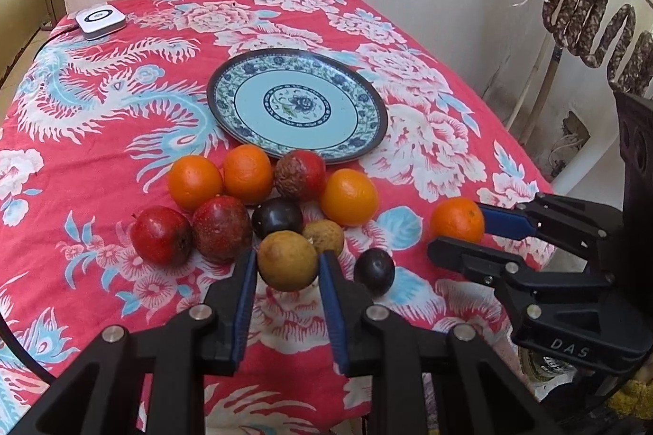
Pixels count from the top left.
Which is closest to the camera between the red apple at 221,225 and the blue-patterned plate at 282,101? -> red apple
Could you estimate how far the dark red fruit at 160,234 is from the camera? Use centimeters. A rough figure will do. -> 13
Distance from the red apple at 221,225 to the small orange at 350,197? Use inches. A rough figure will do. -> 3
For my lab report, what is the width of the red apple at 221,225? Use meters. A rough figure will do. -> 0.03
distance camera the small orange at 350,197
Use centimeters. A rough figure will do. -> 16
